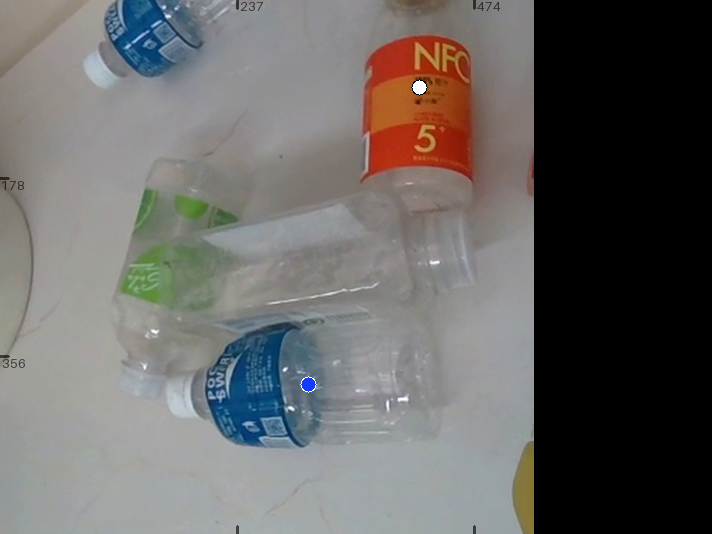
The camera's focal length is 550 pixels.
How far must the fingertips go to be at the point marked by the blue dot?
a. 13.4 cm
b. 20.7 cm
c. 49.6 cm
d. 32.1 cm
b
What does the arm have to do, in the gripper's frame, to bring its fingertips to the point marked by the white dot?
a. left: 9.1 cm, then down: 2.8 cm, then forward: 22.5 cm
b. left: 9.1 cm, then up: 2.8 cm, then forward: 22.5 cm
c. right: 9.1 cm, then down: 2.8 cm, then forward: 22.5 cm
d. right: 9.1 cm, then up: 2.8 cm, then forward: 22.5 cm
d
